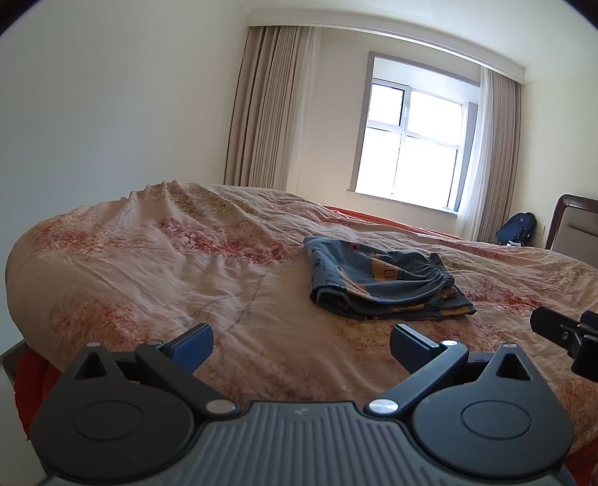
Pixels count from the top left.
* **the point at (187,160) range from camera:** 2.03 m
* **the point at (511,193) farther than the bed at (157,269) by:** 2.09 m
